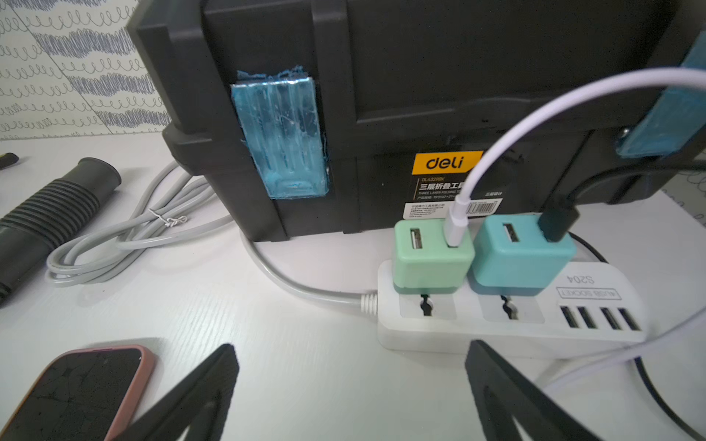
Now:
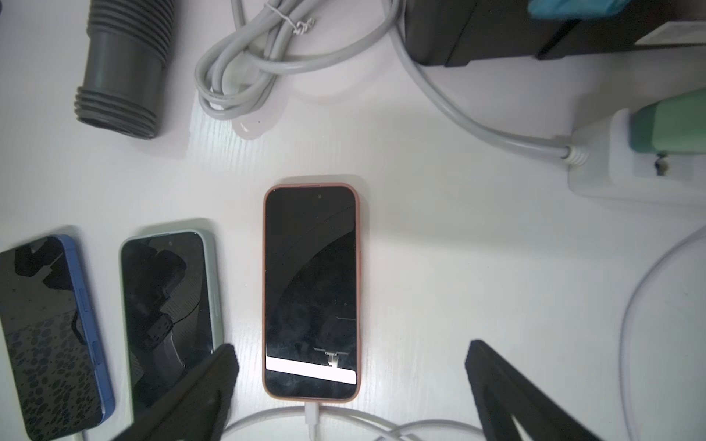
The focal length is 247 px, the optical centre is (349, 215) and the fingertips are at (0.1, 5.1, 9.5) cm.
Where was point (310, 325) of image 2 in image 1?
out of view
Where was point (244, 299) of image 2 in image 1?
out of view
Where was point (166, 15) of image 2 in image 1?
[76, 219]
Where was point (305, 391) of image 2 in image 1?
out of view
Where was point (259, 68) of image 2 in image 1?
[116, 246]
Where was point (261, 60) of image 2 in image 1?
[122, 242]
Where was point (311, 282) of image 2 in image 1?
out of view
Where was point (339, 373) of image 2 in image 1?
out of view
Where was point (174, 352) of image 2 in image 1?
out of view
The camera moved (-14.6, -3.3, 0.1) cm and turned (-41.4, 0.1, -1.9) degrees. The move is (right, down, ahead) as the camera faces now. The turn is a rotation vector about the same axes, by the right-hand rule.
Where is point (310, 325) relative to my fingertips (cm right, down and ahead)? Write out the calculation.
Same point in image 1: out of view, so can't triangulate
Estimated depth ≈ 18.7 cm
Right of the camera ≈ -2.9 cm
Down from the camera ≈ 7.7 cm
From the fingertips = (right, down, depth) − fingertips = (-2.9, 7.7, 18.7) − (0.1, 5.1, 9.5) = (-3.0, 2.6, 9.2) cm
Between the fingers? no
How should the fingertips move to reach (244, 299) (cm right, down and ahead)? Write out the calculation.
Same point in image 1: out of view, so can't triangulate
Estimated depth ≈ 19.9 cm
Right of the camera ≈ -8.5 cm
Down from the camera ≈ 6.3 cm
From the fingertips = (right, down, depth) − fingertips = (-8.5, 6.3, 19.9) − (0.1, 5.1, 9.5) = (-8.6, 1.2, 10.4) cm
Between the fingers? no
